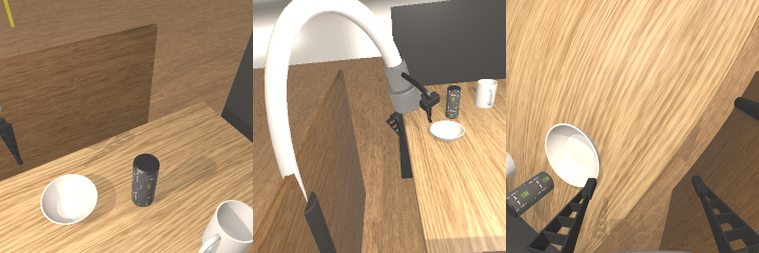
Question: Can you tell me whether the can at column 527, row 194 or pixel column 734, row 148 is closer to the camera? Answer in JSON.
Answer: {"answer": "can at column 527, row 194"}

Question: Could you tell me how far apart the can at column 527, row 194 and the bowl at column 572, row 154 really are? Give it in centimeters. Answer in JSON.
Answer: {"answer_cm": 14}

Question: When you look at this photo, can you tell me which of the two, the bowl at column 572, row 154 or pixel column 720, row 11, is positioned farther away from the camera that took it? Answer in JSON.
Answer: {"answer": "bowl at column 572, row 154"}

Question: which one is more distant pixel column 744, row 209 or pixel column 725, row 50
Answer in JSON.
Answer: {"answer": "pixel column 744, row 209"}

Question: Can you see whether pixel column 622, row 55 or pixel column 690, row 141 is farther from the camera? Answer in JSON.
Answer: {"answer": "pixel column 690, row 141"}

Question: What's the z-distance of pixel column 638, row 102 from the camera? Give it in centimeters. Answer in JSON.
Answer: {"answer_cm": 26}

Question: Length of the straight line joining pixel column 622, row 55 and pixel column 725, row 50? Give it in centimeters. Answer in JSON.
Answer: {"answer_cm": 15}

